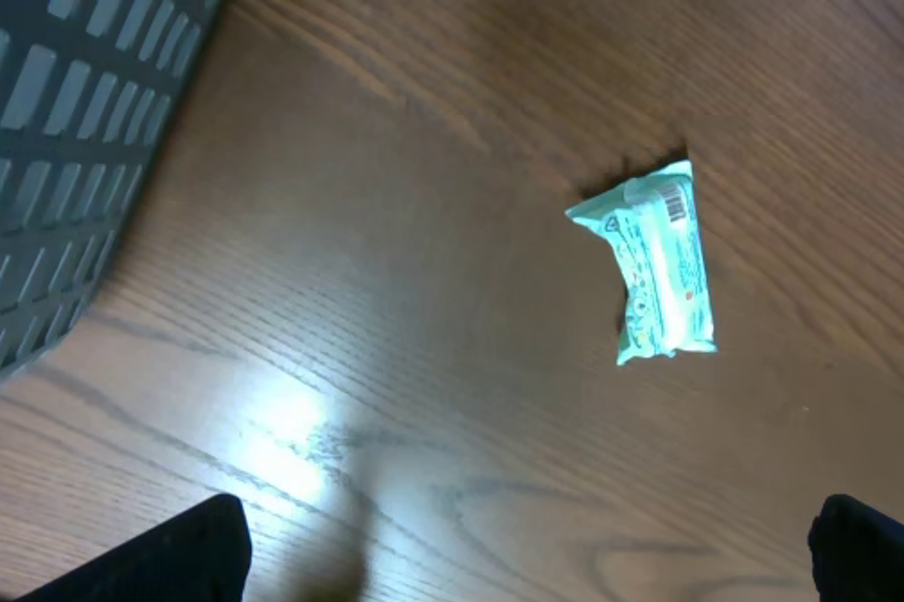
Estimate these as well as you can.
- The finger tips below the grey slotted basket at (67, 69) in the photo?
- yes
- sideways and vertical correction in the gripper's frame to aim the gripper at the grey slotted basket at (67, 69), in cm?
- left: 15.1 centimetres and up: 6.4 centimetres
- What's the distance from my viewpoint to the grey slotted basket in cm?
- about 19.1 centimetres
